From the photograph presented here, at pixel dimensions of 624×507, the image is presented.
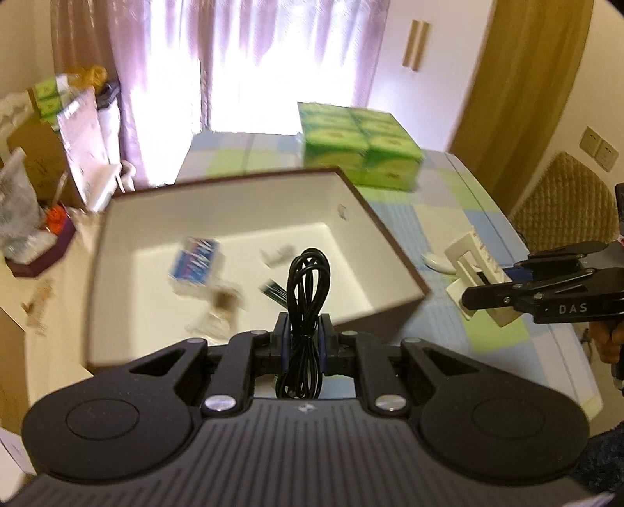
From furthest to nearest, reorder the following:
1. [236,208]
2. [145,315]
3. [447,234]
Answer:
[447,234] → [236,208] → [145,315]

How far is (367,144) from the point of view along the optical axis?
0.552 meters

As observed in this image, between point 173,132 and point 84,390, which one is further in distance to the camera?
point 173,132

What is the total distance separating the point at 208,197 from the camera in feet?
1.282

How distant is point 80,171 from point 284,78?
3.643 ft

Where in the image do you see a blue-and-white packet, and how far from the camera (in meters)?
(197,263), 0.377 meters

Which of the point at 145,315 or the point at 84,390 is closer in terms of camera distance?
the point at 84,390

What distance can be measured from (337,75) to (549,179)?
1174mm

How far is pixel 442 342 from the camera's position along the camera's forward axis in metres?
0.375

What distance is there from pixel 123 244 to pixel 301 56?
1383 mm

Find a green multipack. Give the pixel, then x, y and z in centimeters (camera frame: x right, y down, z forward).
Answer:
(357, 144), at (10.3, -20.7, 54.7)

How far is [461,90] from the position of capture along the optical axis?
708 millimetres

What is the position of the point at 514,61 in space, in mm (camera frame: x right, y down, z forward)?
(650, -582, 581)

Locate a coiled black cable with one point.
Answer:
(306, 287)

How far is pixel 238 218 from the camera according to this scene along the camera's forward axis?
440mm

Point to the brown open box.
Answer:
[386,242]

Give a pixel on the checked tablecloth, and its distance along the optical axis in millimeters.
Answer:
(441, 203), 623 millimeters

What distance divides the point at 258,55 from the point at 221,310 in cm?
141.7

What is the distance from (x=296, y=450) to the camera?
0.151ft

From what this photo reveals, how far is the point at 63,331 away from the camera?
53.5cm

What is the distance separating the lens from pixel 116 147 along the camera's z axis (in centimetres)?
126.0

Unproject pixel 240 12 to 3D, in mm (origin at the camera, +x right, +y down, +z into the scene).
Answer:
(-318, -1158, 1045)
